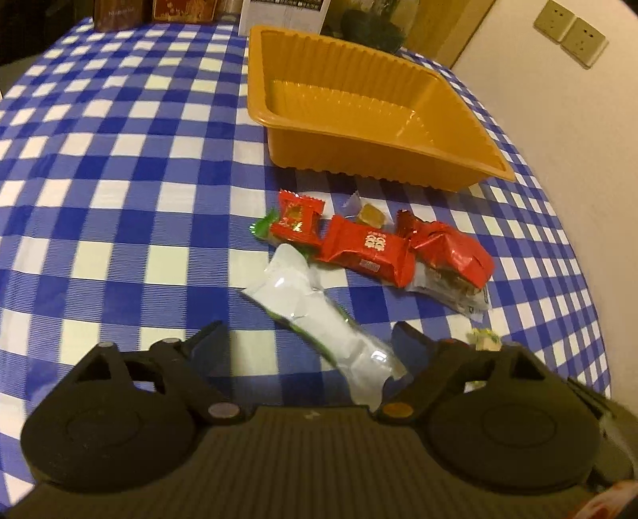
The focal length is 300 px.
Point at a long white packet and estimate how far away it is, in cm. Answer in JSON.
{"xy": [289, 290], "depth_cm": 17.2}
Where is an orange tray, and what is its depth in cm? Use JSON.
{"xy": [337, 107], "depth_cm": 32.2}
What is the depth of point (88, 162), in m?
0.189
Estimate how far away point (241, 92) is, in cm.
29.0
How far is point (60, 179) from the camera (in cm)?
17.3
